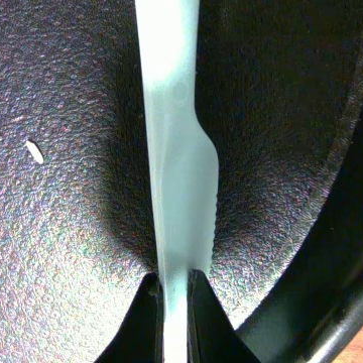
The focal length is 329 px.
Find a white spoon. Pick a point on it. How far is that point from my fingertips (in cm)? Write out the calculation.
Where the fingertips would meet: pixel (176, 300), depth: about 9.5 cm
White spoon: pixel (178, 172), depth: about 9.3 cm
Ahead = object depth - fingertip depth = 9.3 - 9.5 = -0.2 cm
Right of the fingertips: about 0.1 cm
Down from the fingertips: about -3.7 cm
Distance = sqrt(ahead^2 + right^2 + down^2) = sqrt((-0.2)^2 + 0.1^2 + (-3.7)^2) = 3.7 cm
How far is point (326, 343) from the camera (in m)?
0.101
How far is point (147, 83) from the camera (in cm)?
8.6
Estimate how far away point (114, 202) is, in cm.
9.6
